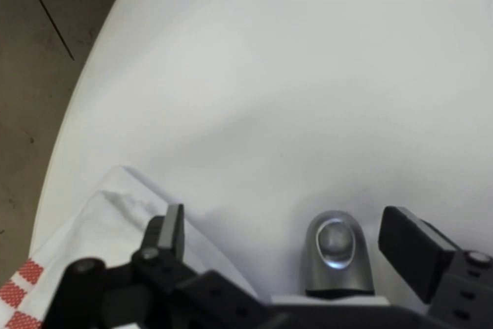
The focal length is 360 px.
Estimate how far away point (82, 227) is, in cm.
21.2
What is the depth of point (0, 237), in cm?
126.4
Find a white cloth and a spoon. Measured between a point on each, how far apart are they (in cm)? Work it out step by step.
White cloth: pixel (105, 230), depth ≈ 20.8 cm
Spoon: pixel (338, 277), depth ≈ 15.7 cm
Offset across the image ≈ 11.7 cm
Depth offset = 20.8 − 15.7 = 5.1 cm
Distance = √(offset across the image² + depth offset²) = √(11.7² + 5.1²) = 12.8 cm
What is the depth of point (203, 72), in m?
0.192
